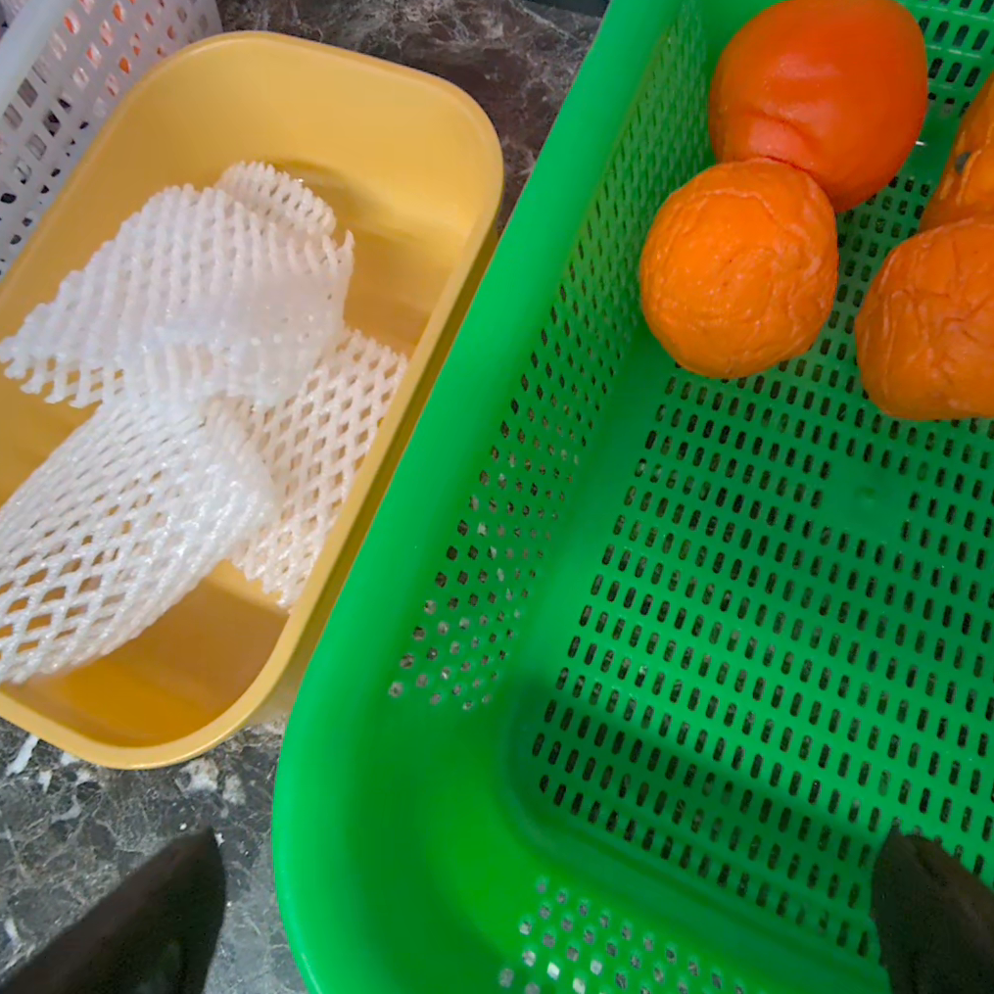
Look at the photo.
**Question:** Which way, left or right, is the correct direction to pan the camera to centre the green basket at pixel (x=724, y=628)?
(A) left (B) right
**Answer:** B

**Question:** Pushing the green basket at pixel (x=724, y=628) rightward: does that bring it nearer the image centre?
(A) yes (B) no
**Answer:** B

